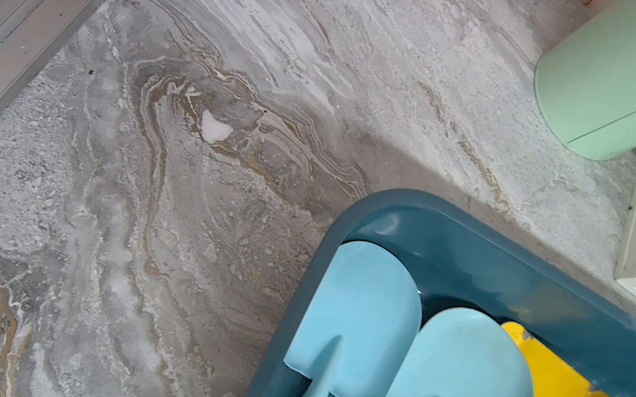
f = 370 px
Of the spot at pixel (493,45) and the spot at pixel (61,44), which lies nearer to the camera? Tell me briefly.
The spot at pixel (61,44) is closer to the camera.
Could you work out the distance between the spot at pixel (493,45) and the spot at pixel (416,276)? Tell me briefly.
Approximately 21.1 centimeters.
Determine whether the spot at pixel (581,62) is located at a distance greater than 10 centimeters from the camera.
yes
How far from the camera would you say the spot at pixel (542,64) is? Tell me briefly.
Maybe 32.8 centimeters.
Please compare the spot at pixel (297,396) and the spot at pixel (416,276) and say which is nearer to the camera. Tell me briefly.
The closer one is the spot at pixel (297,396).
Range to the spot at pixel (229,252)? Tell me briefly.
About 21.9 centimeters.
